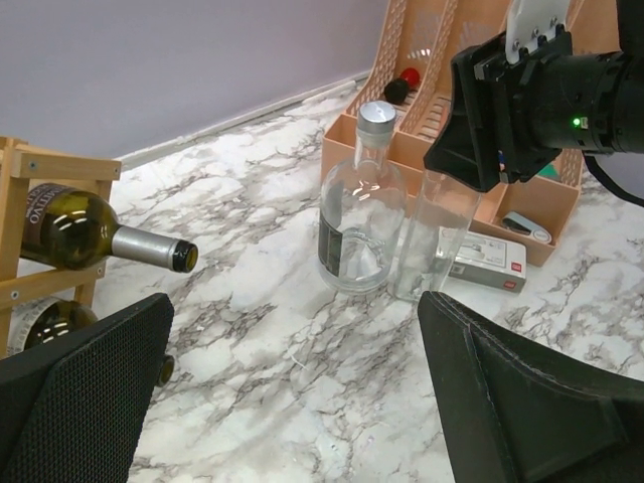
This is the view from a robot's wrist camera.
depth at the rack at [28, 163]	0.330 m
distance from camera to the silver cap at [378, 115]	0.377 m
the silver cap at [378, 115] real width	0.032 m
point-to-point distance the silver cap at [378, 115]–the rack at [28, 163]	0.283 m
